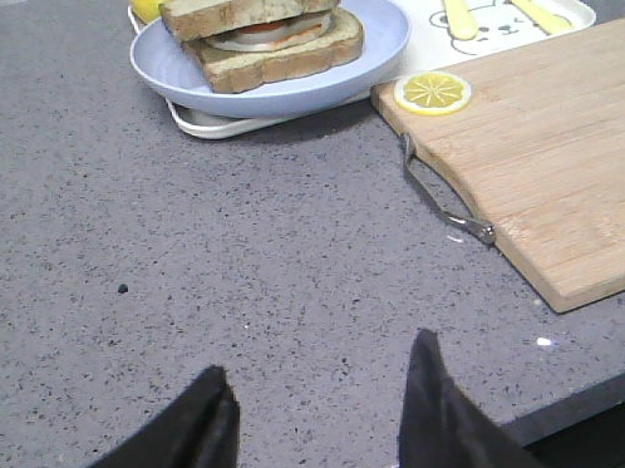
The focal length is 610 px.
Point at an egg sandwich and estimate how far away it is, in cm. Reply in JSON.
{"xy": [246, 44], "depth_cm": 48.1}
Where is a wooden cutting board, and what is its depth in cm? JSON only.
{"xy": [589, 143], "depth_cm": 41.3}
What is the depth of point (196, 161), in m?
0.453
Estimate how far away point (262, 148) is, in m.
0.460
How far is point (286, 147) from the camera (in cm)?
45.9
